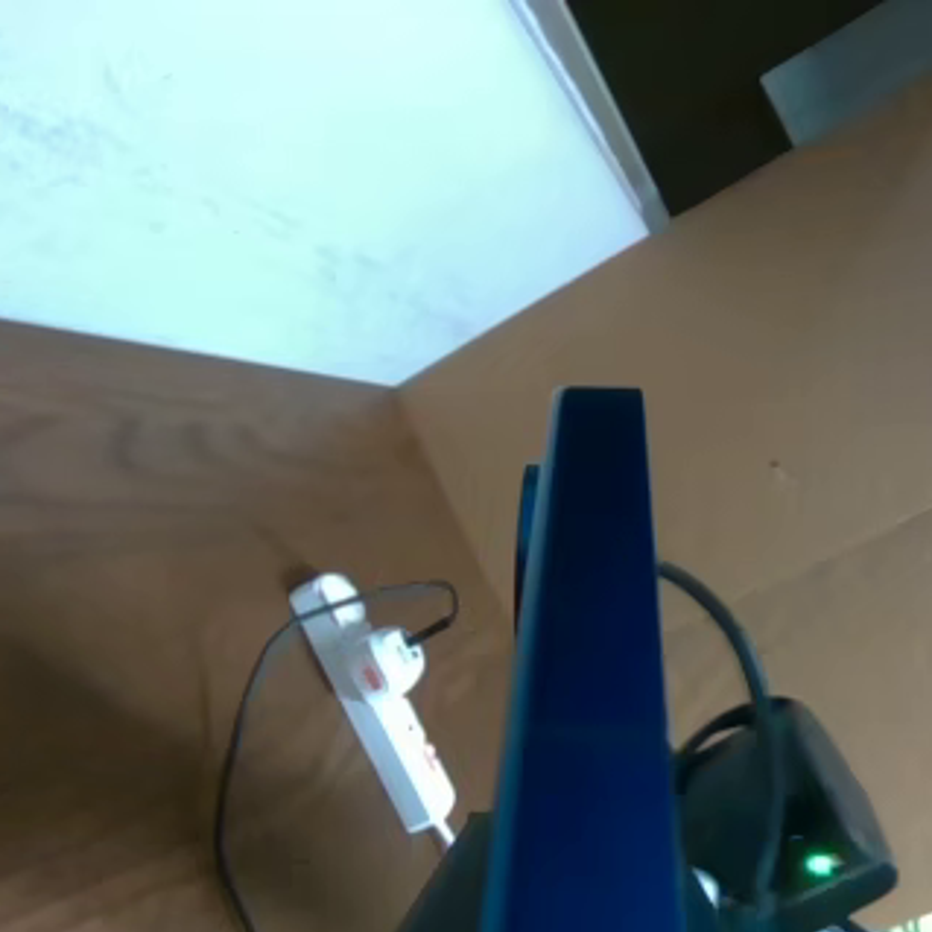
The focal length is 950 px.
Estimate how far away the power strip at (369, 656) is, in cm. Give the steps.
True span ≈ 20.5 cm
Edges: (326, 573), (449, 808)
Span in pixels = √((449 − 326)² + (808 − 573)²) = 265 px
Depth = focal length × true span / span in pixels = 950 × 20.5 / 265 = 73.5 cm
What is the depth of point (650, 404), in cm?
106.4
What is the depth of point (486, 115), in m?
0.625
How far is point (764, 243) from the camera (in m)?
1.014
